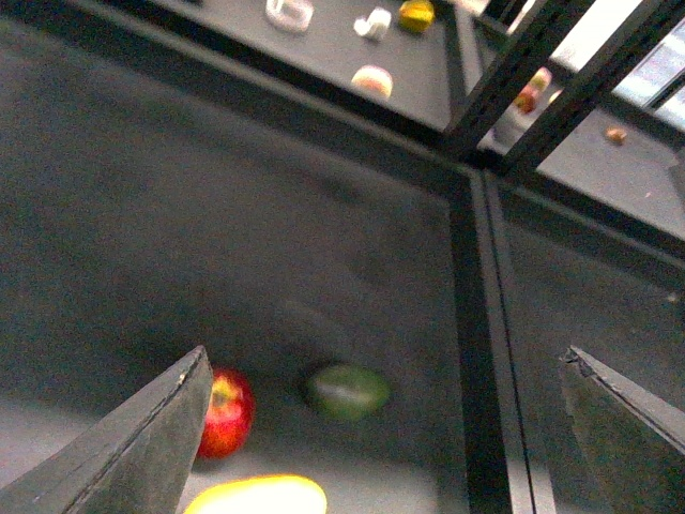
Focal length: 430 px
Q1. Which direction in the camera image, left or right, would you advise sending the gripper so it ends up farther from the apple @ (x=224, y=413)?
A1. Right.

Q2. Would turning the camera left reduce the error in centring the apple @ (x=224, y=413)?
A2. Yes.

